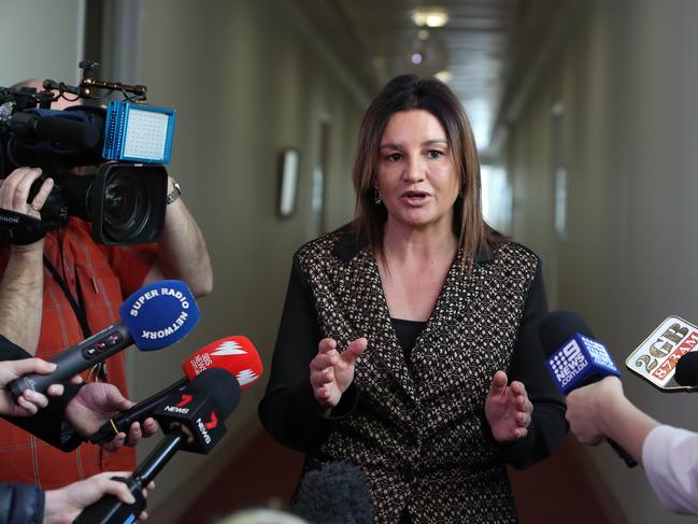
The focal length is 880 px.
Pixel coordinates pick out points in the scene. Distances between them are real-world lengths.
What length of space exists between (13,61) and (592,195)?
3658 millimetres

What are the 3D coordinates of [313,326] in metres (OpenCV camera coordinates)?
(-0.07, 0.13, 1.77)

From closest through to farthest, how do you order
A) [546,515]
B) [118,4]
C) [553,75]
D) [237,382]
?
[237,382]
[118,4]
[546,515]
[553,75]

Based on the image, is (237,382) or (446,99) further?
(446,99)

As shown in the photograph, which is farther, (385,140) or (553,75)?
(553,75)

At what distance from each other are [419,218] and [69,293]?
726mm

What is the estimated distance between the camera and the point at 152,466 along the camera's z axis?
3.28 feet

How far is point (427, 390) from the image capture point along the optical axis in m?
1.64

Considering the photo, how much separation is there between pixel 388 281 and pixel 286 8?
4966mm

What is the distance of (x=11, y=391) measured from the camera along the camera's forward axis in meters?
1.14

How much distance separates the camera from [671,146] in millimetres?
3178

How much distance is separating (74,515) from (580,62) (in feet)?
18.4

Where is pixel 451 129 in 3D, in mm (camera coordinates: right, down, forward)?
(206, -267, 1771)

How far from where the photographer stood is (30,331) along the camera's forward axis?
1.63m

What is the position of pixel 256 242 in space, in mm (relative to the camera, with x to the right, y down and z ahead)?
(-594, -124, 5648)

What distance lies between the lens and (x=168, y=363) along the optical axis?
394 cm

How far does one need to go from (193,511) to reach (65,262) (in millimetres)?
2576

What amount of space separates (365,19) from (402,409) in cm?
626

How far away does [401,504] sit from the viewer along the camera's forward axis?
1607 mm

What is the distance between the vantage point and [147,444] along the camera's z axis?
3.59 m

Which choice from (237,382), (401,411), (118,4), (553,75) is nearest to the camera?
(237,382)

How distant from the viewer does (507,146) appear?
14.6m
